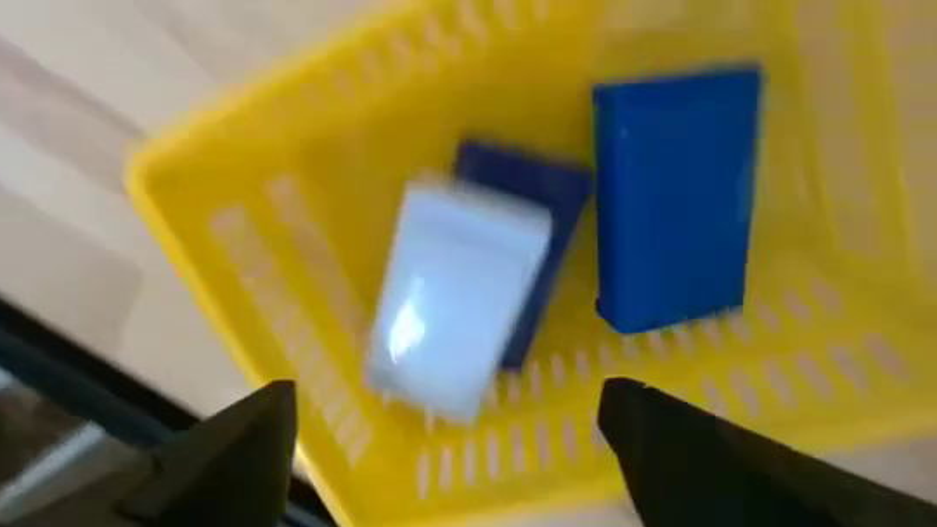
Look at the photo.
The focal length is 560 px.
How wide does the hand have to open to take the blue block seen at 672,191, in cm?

3.6

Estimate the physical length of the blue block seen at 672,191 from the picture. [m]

0.059

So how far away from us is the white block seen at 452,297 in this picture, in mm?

130

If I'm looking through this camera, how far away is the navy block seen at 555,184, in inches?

5.5

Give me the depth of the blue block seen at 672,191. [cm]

13.0

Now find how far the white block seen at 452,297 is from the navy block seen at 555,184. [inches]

1.6

